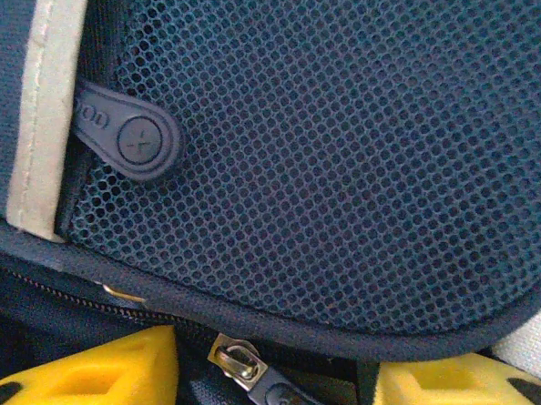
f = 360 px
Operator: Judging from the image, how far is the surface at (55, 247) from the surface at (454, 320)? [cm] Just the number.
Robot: 7
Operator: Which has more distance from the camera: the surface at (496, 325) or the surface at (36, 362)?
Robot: surface at (36, 362)
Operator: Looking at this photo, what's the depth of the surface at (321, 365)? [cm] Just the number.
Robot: 9
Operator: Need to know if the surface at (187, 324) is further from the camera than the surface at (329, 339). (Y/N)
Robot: Y
